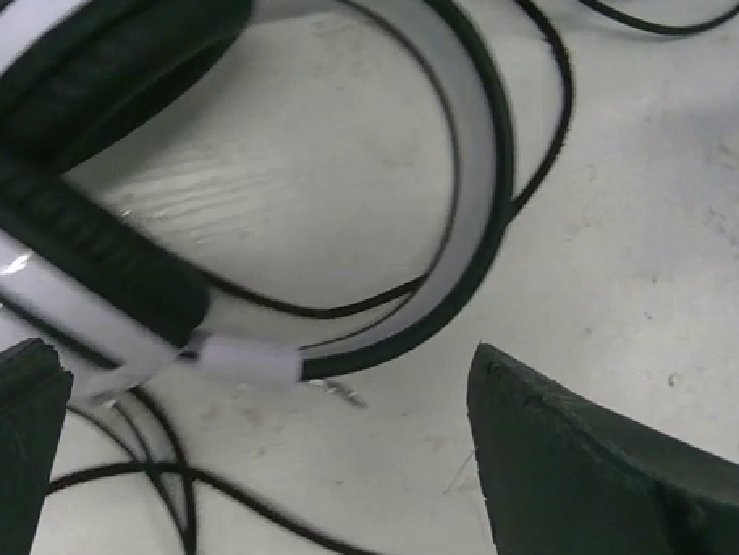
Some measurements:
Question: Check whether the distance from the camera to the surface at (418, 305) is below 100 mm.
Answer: no

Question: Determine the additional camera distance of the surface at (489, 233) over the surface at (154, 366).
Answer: 69 mm

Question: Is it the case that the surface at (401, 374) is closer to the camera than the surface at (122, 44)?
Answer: no

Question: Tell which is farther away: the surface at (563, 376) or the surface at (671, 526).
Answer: the surface at (563, 376)

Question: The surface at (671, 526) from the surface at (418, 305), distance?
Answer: 207 mm

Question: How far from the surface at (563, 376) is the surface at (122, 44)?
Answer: 226 mm

